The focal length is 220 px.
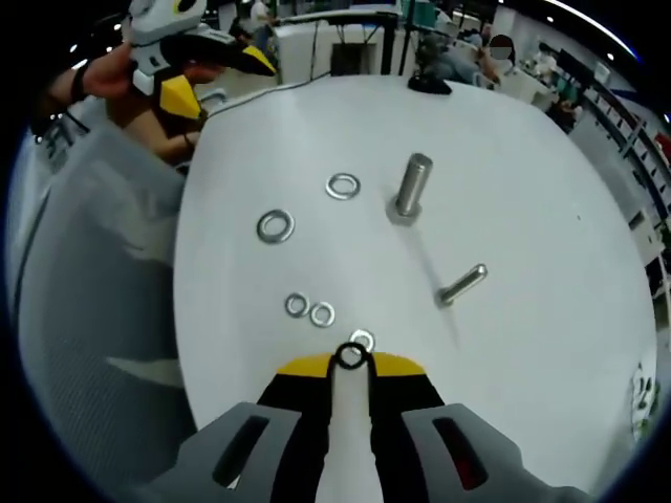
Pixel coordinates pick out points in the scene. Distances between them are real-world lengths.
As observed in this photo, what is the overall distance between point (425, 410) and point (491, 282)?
6.52 inches

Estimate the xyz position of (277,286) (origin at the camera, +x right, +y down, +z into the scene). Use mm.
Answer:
(-54, 24, 174)

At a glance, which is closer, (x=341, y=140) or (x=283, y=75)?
(x=341, y=140)

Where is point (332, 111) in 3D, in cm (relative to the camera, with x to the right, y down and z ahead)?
(-1.7, -22.7, 29.6)

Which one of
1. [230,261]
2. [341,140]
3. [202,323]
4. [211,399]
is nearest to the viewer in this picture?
[211,399]

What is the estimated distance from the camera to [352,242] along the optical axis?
0.628ft

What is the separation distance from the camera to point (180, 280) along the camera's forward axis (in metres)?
0.173

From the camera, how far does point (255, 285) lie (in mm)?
174

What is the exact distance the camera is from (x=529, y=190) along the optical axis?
236 mm

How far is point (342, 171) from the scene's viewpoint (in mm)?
231

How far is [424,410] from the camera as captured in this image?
0.183ft

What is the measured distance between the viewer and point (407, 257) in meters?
0.186

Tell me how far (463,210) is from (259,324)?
0.226 metres

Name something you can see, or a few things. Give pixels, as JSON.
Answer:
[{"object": "small washer", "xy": [350, 357]}]

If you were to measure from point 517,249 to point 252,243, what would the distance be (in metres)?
0.275

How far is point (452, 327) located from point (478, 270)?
0.066 metres

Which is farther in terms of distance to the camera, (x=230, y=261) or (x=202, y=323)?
(x=230, y=261)

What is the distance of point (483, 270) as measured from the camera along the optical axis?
4.50 inches
